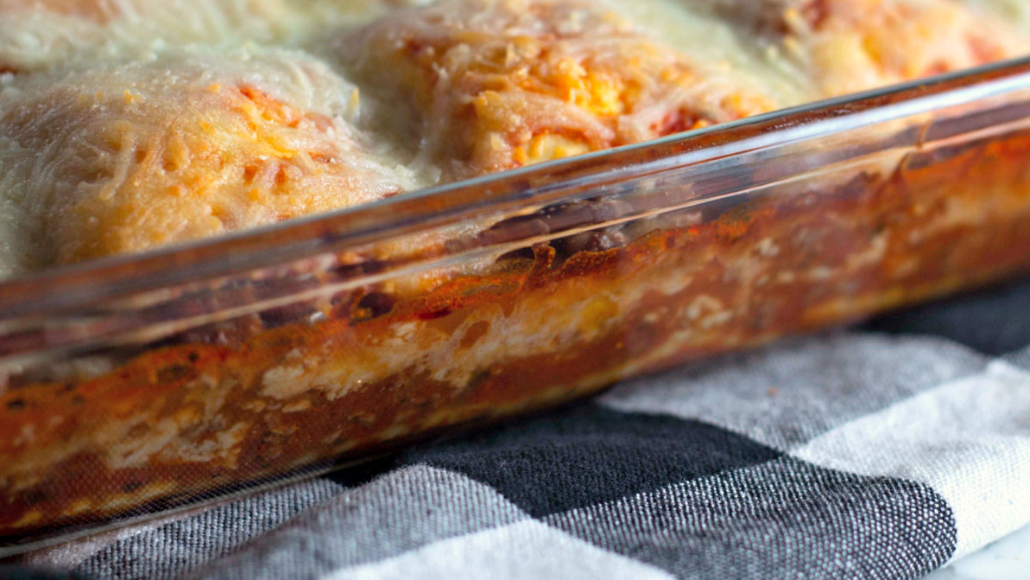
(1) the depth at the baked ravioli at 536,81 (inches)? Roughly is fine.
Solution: I'd say 10 in.
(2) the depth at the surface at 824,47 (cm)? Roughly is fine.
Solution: Maybe 26 cm.
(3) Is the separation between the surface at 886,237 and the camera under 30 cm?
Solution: Yes
